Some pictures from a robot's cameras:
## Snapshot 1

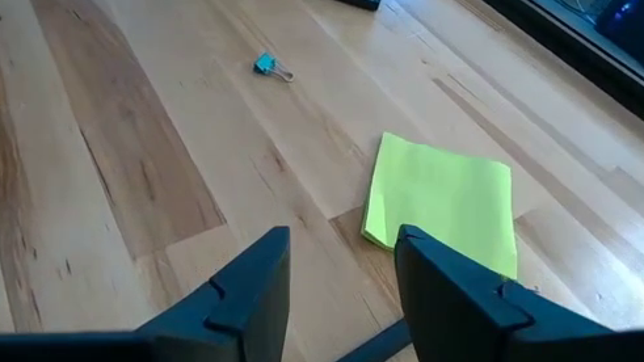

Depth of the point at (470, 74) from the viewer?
0.318 m
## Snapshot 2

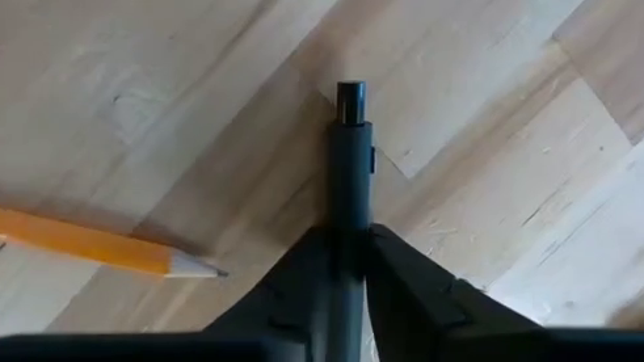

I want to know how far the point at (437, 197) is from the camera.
0.111 m
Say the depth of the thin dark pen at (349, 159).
0.098 m
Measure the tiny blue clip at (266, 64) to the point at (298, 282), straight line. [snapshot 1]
0.144 m
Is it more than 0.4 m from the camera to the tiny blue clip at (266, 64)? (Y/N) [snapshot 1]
N
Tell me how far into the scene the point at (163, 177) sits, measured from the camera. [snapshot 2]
0.095 m
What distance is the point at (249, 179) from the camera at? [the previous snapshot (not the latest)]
0.214 m
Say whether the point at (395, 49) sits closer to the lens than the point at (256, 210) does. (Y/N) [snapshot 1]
N
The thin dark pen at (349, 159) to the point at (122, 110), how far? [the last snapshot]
0.050 m
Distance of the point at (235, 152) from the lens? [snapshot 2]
0.097 m
